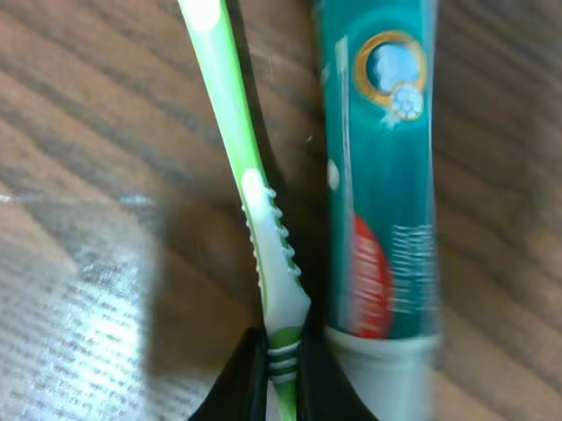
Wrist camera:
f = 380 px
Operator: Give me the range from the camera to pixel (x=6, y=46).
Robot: 86 millimeters
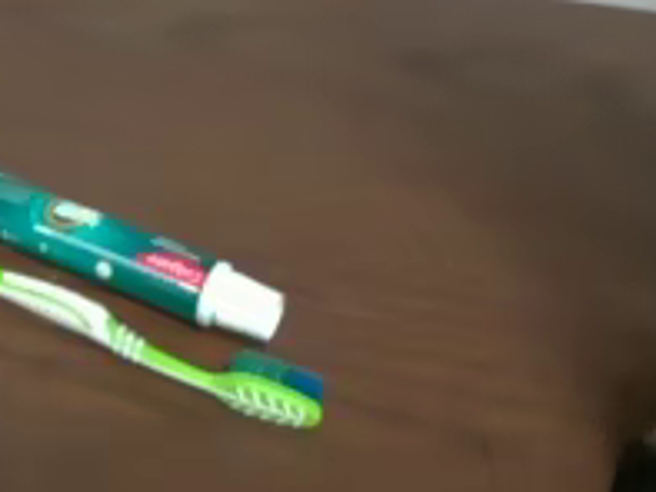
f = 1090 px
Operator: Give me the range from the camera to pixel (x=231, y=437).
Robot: 328 millimeters
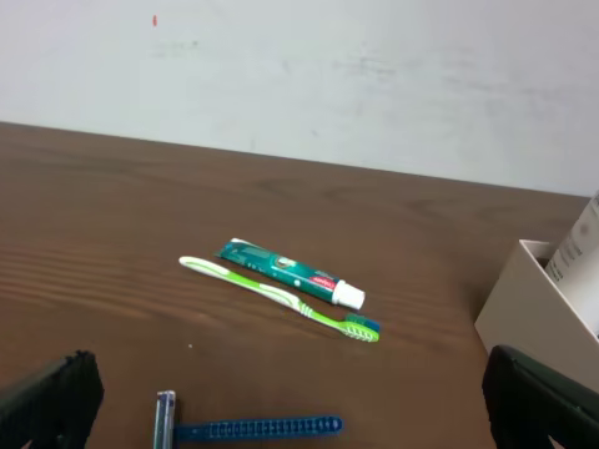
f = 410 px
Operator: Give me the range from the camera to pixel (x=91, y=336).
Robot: 290 millimeters
